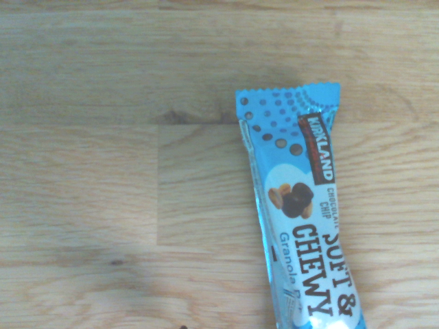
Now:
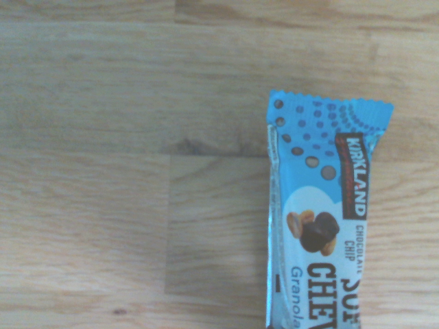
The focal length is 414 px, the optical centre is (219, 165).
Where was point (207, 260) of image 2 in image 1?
[194, 216]
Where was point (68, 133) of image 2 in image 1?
[65, 109]
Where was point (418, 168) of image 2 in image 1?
[380, 127]
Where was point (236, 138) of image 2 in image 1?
[217, 107]
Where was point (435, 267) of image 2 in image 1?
[400, 214]
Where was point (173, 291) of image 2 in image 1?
[164, 245]
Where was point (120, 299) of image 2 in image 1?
[116, 254]
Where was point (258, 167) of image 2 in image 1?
[237, 132]
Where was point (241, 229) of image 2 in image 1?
[224, 188]
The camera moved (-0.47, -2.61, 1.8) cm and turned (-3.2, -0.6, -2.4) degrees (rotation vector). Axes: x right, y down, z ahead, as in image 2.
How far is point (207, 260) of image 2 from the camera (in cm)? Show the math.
In image 1: (194, 216)
Lens distortion: small
Without the rotation = (194, 216) rotated by (3.2, 0.6, 2.4) degrees = (197, 192)
Shift in y = 192 − 260 = -68 px
Pixels from centre = 192 − 165 = 27 px
Depth = (focal length × move down − pixels from centre × move ahead) ÷ shift = (414 × (-2.61) − 27 × 1.8) ÷ (-68) = (-1080.54 − 48.6) ÷ (-68) = -1129.14 ÷ (-68) = 16.6 cm
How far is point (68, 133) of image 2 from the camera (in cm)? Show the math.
In image 1: (65, 109)
Lens distortion: small
Without the rotation = (65, 109) rotated by (3.2, 0.6, 2.4) degrees = (71, 79)
Shift in y = 79 − 133 = -54 px
Pixels from centre = 79 − 165 = -86 px
Depth = (focal length × move down − pixels from centre × move ahead) ÷ shift = (414 × (-2.61) − (-86) × 1.8) ÷ (-54) = (-1080.54 − (-154.8)) ÷ (-54) = -925.74 ÷ (-54) = 17.1 cm
